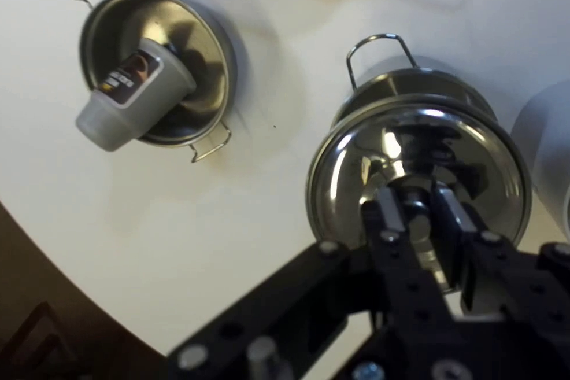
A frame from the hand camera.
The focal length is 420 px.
The small grey container appears at a camera distance of 267 mm.
The camera depth at the shiny round lid is 184 mm.
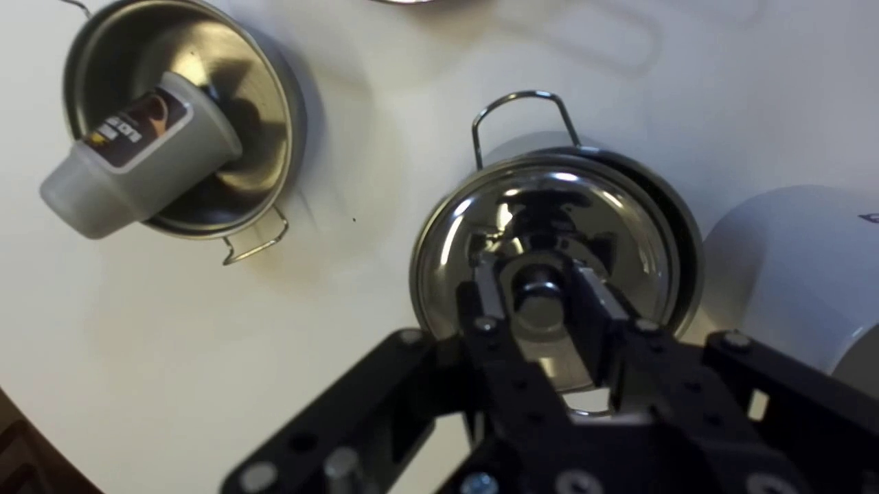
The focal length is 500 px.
The pot appears at a camera distance of 182 mm.
The camera depth at the grey container is 200 mm.
